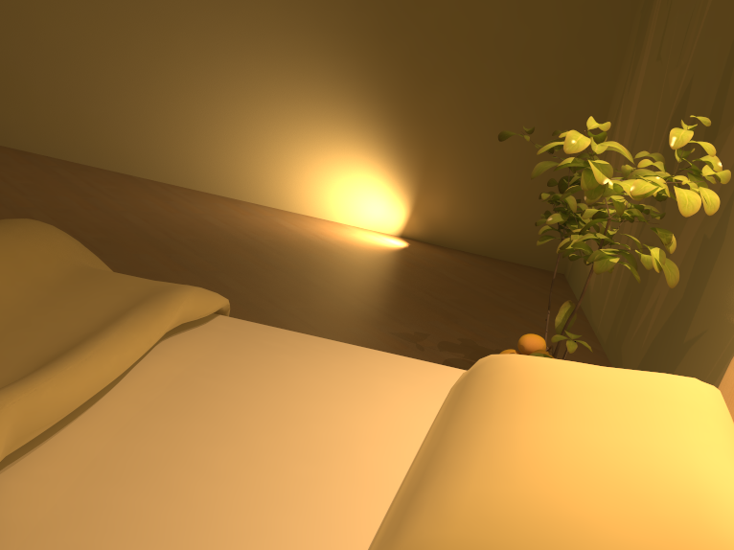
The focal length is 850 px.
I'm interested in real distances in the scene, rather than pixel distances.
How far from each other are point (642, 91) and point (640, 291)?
1078 millimetres

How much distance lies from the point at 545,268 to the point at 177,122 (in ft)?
6.73

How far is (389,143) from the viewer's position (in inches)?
171

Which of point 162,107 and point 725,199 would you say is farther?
point 162,107

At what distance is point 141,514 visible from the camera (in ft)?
3.20

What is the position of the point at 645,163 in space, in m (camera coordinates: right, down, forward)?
(0.52, -0.21, 1.57)

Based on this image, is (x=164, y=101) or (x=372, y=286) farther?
(x=164, y=101)

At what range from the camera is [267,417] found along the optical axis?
1.27 meters

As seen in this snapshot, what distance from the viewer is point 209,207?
13.7ft

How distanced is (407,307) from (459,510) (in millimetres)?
2400

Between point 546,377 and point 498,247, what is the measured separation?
325 cm

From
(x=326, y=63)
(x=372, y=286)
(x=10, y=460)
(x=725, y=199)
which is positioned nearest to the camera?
(x=10, y=460)

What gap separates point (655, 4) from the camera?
3.68 m

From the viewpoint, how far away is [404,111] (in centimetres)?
429

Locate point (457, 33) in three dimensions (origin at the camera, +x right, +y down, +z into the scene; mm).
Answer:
(448, -1196, 4168)

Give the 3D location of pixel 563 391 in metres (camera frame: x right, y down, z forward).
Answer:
(0.27, 0.16, 1.16)

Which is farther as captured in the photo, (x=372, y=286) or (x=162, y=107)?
(x=162, y=107)

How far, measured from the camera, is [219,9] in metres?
4.25

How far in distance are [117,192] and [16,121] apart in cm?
85

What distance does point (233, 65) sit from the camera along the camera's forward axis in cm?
431

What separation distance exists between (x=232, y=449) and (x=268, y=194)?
133 inches

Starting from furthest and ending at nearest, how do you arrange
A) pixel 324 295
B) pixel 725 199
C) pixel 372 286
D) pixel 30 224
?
pixel 372 286 → pixel 324 295 → pixel 725 199 → pixel 30 224

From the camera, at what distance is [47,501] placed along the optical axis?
964 mm
